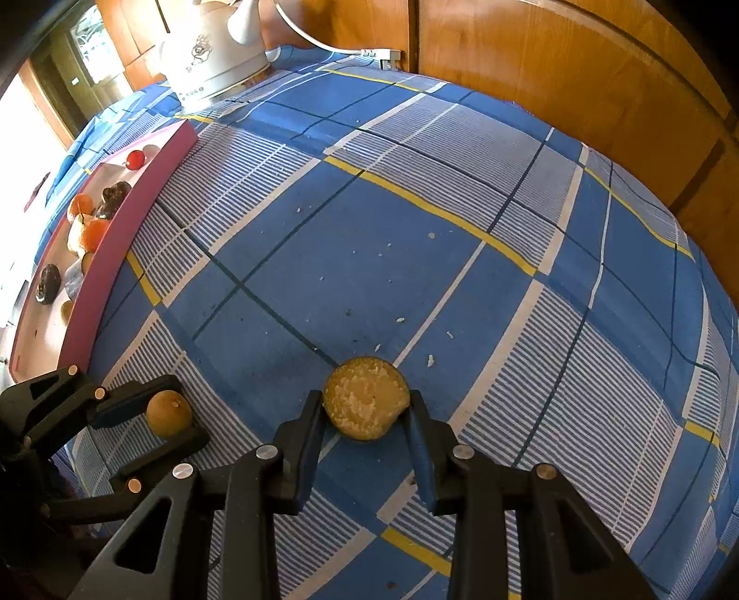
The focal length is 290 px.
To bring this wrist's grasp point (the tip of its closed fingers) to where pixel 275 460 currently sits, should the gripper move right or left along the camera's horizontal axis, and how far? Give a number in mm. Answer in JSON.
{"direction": "left", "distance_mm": 27}

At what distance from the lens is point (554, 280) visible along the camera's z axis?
14.0 cm

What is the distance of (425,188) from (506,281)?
8.1 cm

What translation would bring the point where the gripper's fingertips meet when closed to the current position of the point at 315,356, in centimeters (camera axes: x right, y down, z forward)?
(-2.4, -2.0, 0.6)

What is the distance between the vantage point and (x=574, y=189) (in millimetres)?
166

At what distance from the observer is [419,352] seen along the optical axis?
133 millimetres

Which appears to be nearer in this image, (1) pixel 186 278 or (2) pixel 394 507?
(2) pixel 394 507

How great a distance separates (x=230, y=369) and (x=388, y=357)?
8.1 cm

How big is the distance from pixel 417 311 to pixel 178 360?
0.135m

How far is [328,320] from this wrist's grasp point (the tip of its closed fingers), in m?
0.044

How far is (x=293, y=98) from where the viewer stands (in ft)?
0.752

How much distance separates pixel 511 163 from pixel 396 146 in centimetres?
9.3

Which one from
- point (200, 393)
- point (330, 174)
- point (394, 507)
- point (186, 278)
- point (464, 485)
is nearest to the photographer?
point (464, 485)

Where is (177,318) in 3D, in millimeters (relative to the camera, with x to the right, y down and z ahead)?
(-113, -3, 146)

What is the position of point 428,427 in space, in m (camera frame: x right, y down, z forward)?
(0.023, 0.037, 0.093)

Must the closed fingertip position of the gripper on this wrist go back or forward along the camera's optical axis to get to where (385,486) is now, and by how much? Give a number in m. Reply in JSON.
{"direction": "back", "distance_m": 0.019}

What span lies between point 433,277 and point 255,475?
12.3 centimetres

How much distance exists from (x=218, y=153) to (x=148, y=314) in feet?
0.518

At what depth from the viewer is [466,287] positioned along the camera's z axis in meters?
0.143

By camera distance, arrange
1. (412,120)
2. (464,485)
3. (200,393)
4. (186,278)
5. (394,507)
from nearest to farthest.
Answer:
(464,485) < (394,507) < (200,393) < (186,278) < (412,120)

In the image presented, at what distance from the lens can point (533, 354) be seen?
0.127m

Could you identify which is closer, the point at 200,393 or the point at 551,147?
the point at 200,393

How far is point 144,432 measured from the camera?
120mm

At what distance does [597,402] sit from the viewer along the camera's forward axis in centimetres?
11.4

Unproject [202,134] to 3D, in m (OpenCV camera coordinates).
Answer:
(-0.175, -0.206, 0.222)

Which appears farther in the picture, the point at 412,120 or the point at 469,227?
the point at 412,120

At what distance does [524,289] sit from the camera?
0.140 metres
